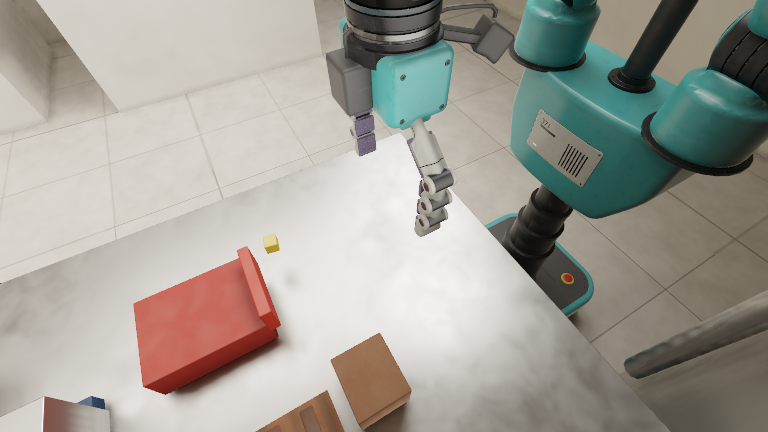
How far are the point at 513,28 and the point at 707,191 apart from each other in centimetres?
207.0

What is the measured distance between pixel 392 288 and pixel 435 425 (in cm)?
22.0

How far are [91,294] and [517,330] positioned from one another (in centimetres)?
75.4

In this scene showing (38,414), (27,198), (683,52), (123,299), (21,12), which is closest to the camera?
(38,414)

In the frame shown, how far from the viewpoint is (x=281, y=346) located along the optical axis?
1.835 ft

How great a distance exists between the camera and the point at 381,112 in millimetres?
246

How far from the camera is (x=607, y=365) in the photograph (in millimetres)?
535

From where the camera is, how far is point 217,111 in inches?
95.48

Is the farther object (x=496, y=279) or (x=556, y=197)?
(x=556, y=197)

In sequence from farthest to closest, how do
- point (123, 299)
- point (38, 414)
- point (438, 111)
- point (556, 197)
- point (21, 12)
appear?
point (21, 12) > point (556, 197) > point (123, 299) > point (38, 414) > point (438, 111)

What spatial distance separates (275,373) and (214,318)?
12.7 cm

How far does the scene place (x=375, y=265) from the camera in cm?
64.7

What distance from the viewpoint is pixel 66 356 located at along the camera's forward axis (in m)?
0.554

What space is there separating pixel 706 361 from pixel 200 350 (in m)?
0.948

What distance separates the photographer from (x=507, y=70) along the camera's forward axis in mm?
2693

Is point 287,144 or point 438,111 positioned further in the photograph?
point 287,144

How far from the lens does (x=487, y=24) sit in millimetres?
249

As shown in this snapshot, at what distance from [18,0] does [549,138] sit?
165.11 inches

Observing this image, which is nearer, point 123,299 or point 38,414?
point 38,414

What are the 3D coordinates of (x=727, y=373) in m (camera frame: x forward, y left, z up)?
(0.558, -0.559, -0.256)

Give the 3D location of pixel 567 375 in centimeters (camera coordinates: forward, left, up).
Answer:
(52.7, -28.2, -24.5)

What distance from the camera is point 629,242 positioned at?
172.4 cm

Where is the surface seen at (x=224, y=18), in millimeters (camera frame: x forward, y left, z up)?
(2338, 1089, 1348)
